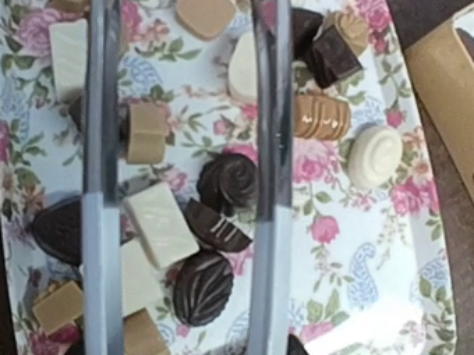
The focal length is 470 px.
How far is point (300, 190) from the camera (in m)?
0.22
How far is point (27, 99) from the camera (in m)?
0.21
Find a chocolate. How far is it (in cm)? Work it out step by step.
Position in the image: (204, 283)
Opposite edges: (174, 288), (232, 288)
Span in pixels = 232 - 174 = 58 px
Real span ≈ 2.4 cm
Distance from the camera = focal length · real span / span in pixels = 470 · 2.4 / 58 = 19.4 cm
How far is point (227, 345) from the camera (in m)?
0.20
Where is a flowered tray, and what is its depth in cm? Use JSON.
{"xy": [371, 309], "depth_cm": 21.2}
